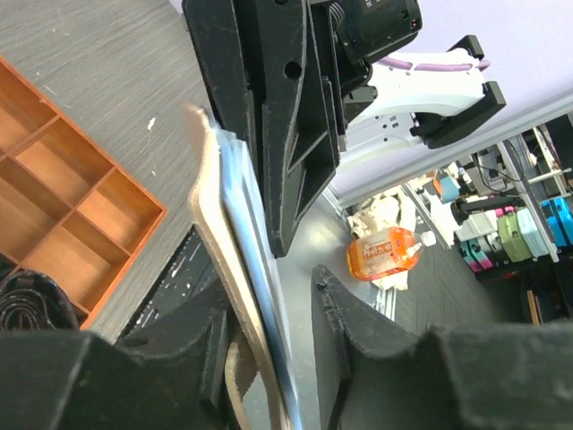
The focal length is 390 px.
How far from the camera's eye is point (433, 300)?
361.4 centimetres

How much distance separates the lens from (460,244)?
4.786 m

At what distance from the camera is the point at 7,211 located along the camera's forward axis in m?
0.412

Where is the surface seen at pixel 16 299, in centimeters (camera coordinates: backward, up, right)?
(-35.9, -8.0, -25.5)

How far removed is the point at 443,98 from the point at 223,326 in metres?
0.409

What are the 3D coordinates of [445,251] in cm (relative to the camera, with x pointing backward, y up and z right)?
(-442.0, -41.4, 181.5)

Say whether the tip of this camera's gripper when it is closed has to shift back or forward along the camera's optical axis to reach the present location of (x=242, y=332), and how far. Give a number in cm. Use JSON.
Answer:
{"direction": "back", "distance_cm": 4.6}

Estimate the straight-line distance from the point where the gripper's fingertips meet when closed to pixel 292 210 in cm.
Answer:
3.0

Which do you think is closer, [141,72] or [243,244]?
[243,244]

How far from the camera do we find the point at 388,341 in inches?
2.82

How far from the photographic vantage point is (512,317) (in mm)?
5319

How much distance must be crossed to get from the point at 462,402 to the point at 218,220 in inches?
2.66

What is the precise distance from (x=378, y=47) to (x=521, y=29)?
0.579 meters

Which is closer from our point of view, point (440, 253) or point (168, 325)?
point (168, 325)

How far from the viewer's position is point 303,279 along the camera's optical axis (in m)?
0.778

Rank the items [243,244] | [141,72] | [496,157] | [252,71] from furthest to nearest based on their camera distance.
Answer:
[496,157] > [141,72] > [252,71] > [243,244]

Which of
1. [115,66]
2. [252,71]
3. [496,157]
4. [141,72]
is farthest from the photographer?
[496,157]

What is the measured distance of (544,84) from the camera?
0.720 meters

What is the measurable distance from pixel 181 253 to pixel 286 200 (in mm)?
445

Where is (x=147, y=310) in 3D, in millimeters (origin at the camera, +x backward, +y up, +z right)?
(-502, -124, -182)

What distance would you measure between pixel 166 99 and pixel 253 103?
545 mm

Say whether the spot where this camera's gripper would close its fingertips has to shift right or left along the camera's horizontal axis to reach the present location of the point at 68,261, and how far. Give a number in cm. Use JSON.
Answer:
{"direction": "left", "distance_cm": 24.9}

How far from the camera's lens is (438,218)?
150.2 cm

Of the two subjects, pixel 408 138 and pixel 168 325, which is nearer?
pixel 168 325

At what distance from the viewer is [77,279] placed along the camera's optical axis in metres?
0.442

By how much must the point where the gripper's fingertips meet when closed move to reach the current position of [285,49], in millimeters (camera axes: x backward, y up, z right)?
(-21, 92, 3)

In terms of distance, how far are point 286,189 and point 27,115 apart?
1.450 feet
